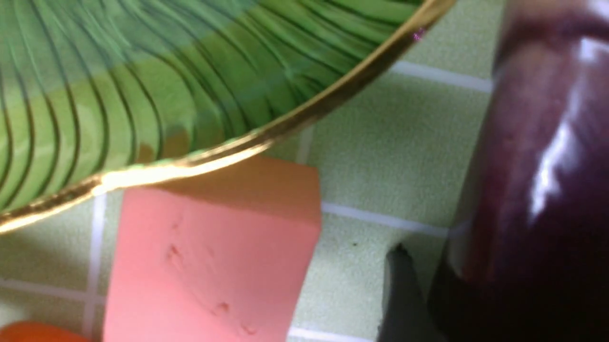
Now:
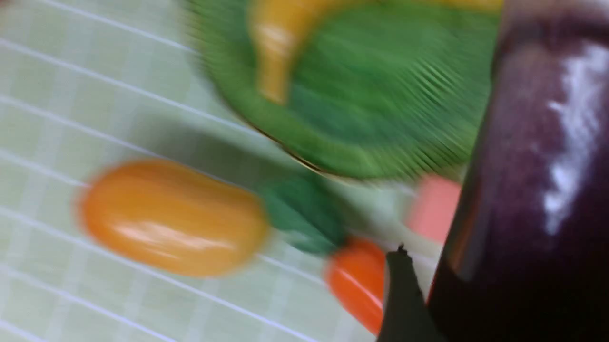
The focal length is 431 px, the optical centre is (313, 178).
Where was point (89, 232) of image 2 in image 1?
out of view
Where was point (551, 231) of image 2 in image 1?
moved
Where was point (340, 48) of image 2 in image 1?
out of view
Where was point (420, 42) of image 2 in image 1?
out of view
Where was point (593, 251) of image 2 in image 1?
on the gripper
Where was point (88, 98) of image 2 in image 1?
out of view
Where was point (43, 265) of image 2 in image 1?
out of view
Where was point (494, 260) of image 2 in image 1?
on the gripper
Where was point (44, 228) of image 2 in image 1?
out of view
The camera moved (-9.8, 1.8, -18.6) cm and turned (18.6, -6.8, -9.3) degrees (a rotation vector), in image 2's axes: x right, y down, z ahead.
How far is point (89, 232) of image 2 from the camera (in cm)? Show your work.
Same point in image 1: out of view, so can't triangulate
Estimated depth ≈ 26.9 cm
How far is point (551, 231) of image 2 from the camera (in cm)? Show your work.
Same point in image 1: it moved, so can't triangulate
Estimated depth ≈ 7.8 cm
